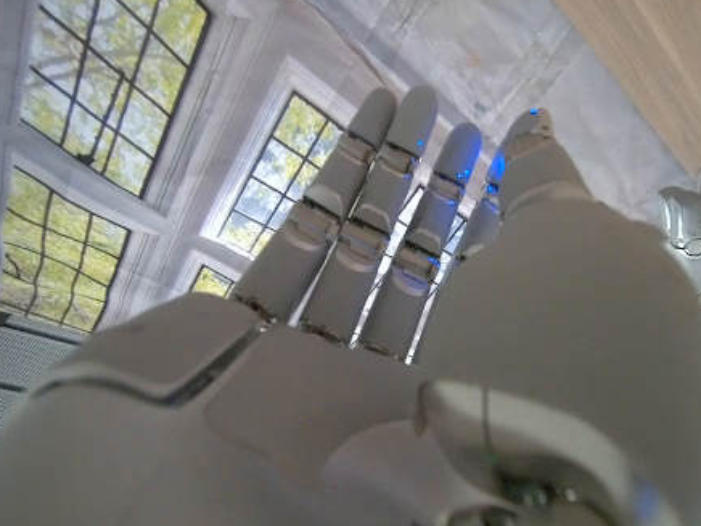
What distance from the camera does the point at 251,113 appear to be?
525mm

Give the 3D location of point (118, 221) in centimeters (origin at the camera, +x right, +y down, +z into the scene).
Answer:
(-36.4, -6.1, 62.7)

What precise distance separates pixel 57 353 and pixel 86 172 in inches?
42.65

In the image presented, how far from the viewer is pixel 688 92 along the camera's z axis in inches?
15.14

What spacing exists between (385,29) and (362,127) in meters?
0.427

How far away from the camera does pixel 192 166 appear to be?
1.860 ft

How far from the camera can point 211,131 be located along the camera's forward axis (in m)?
0.539

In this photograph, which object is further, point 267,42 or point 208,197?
point 208,197

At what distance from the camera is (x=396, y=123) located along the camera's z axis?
124 millimetres

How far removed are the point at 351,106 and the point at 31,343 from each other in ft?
4.699

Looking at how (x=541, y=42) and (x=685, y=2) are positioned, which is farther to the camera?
(x=541, y=42)

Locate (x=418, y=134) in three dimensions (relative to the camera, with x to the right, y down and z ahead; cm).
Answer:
(2.4, -4.1, 12.3)

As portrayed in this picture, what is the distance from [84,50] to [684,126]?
0.816 m

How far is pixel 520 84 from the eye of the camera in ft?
1.694

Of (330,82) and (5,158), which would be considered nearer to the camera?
(330,82)

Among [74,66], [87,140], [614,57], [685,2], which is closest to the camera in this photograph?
[685,2]

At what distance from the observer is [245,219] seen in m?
0.620

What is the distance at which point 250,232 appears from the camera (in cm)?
63.6

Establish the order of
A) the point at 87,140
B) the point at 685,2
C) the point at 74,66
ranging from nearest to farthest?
the point at 685,2 < the point at 74,66 < the point at 87,140

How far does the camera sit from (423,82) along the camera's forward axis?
1.663 ft

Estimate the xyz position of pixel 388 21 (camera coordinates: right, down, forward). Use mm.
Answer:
(52, -291, 468)

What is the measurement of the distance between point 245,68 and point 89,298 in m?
0.521

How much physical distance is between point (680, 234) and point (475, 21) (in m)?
0.421
